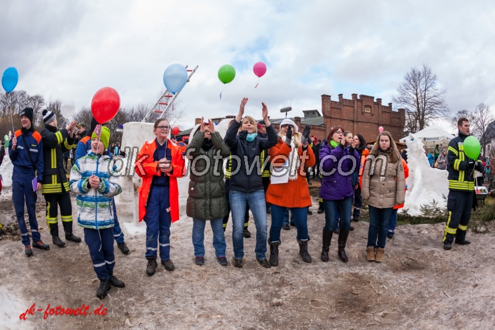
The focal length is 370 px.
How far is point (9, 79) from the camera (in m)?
5.562
